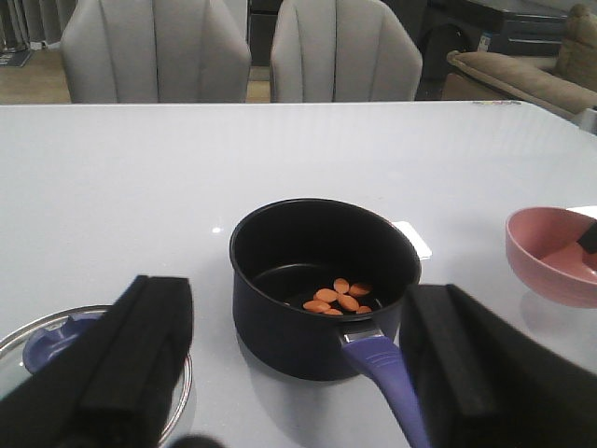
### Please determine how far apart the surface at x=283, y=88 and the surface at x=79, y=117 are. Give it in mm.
About 621 millimeters

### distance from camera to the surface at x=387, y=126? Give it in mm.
About 913 millimeters

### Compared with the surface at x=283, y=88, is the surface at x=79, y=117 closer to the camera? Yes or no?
Yes

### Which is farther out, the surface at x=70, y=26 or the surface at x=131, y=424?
The surface at x=70, y=26

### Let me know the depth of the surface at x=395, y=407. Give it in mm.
About 271 millimeters

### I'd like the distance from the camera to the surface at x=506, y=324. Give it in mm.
About 88 millimeters

